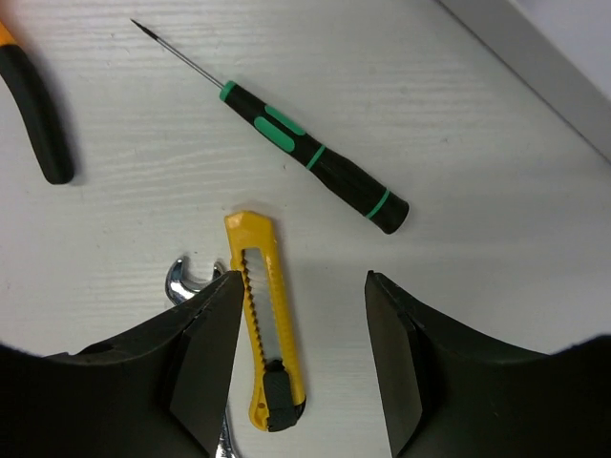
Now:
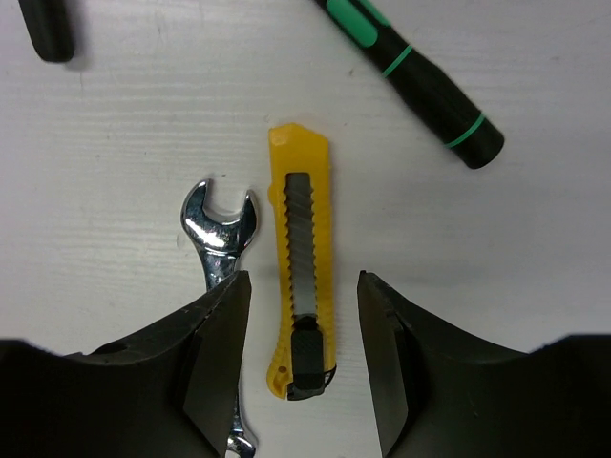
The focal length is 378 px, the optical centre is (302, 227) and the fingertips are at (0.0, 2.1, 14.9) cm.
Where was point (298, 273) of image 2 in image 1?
[262, 326]
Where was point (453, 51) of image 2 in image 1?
[361, 143]
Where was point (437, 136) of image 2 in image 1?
[357, 211]
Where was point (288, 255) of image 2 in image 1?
[252, 312]
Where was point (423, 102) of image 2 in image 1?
[339, 187]
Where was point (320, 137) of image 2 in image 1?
[265, 219]
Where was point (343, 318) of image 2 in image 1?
[305, 359]
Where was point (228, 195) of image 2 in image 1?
[201, 267]
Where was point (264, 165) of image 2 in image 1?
[225, 243]
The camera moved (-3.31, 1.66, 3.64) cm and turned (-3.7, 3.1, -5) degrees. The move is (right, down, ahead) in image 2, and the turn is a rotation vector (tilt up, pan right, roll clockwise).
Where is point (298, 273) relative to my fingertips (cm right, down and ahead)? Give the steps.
Same point in image 1: (262, 326)
Lens distortion: small
Without the rotation = (262, 326) rotated by (3.7, -3.1, 5) degrees = (235, 296)
Parallax in x = 235 - 298 = -63 px
Pixels from centre = 235 - 302 = -67 px
Depth = (focal length * move right - pixels from centre * move ahead) / parallax = (378 * (-3.31) - (-67) * 3.64) / (-63) = (-1251.18 - (-243.88)) / (-63) = -1007.3 / (-63) = 16.0 cm
Right of the camera = (x - centre x) * depth / focal length = (298 - 302) * 16.0 / 378 = -0.2 cm
Down from the camera = (y - centre y) * depth / focal length = (273 - 227) * 16.0 / 378 = 1.9 cm
Offset = (right, down, depth) - fingertips = (-0.2, 1.9, 16.0) - (0.0, 2.1, 14.9) = (-0.2, -0.2, 1.1) cm
Would closing now pinch that exact spot? maybe
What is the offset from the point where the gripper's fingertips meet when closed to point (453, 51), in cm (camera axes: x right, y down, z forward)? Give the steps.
Same point in image 1: (361, 143)
Lens distortion: small
Without the rotation = (361, 143) rotated by (3.7, -3.1, 5) degrees = (349, 122)
Parallax in x = 349 - 453 = -104 px
Pixels from centre = 349 - 302 = 47 px
Depth = (focal length * move right - pixels from centre * move ahead) / parallax = (378 * (-3.31) - 47 * 3.64) / (-104) = (-1251.18 - 171.08) / (-104) = -1422.26 / (-104) = 13.7 cm
Right of the camera ~ 5.6 cm
Down from the camera ~ -6.5 cm
Offset = (right, down, depth) - fingertips = (5.6, -6.5, 13.7) - (0.0, 2.1, 14.9) = (5.6, -8.6, -1.2) cm
Would closing now pinch that exact spot? no
